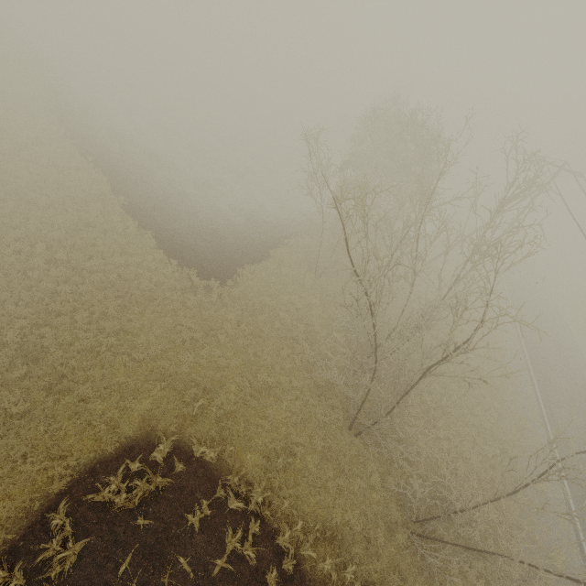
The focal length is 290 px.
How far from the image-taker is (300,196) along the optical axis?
1243 inches

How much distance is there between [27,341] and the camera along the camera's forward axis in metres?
12.8

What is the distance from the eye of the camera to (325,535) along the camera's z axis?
36.6 ft

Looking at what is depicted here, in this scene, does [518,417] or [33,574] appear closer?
[33,574]

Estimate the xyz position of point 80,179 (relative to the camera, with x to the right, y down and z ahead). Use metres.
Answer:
(-15.03, -8.05, 20.69)

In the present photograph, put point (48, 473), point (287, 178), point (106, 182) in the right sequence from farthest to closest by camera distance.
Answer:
1. point (287, 178)
2. point (106, 182)
3. point (48, 473)

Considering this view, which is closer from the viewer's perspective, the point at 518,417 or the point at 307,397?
the point at 307,397

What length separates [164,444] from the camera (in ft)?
35.7

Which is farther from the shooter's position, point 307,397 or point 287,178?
point 287,178

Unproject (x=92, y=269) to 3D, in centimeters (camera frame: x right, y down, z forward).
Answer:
(-1109, -129, 1623)

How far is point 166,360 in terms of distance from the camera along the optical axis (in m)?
14.3

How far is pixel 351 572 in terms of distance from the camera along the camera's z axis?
401 inches

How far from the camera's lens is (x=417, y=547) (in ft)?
36.3

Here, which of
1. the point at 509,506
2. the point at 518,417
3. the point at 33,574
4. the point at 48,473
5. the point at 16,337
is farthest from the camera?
the point at 518,417

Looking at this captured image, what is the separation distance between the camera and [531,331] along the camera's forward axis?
27328 mm

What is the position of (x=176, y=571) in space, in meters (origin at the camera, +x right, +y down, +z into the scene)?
(-3.84, 9.17, 9.64)
